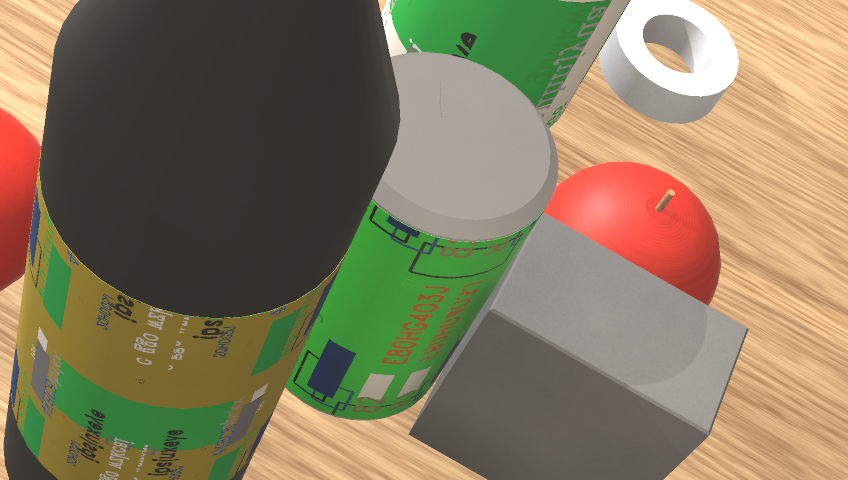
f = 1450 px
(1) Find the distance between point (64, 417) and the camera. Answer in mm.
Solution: About 378 millimeters from the camera.
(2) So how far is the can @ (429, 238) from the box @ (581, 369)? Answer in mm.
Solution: Straight line: 67 millimeters.
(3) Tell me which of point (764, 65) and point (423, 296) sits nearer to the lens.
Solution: Pretty sure it's point (423, 296).
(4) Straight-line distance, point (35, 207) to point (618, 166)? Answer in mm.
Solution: The distance is about 234 millimeters.
